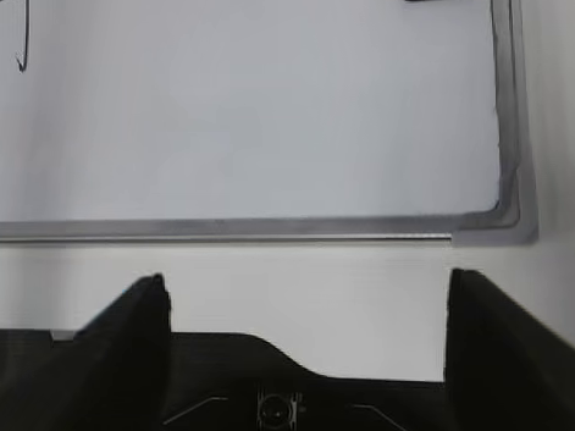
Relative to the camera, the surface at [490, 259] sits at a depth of 34.4 cm.
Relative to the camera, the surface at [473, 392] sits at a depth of 10.5 cm.
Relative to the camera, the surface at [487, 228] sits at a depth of 33.3 cm.
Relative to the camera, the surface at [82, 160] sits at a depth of 43.7 cm.
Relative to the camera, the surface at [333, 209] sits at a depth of 37.0 cm.
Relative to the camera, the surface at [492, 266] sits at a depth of 34.3 cm.
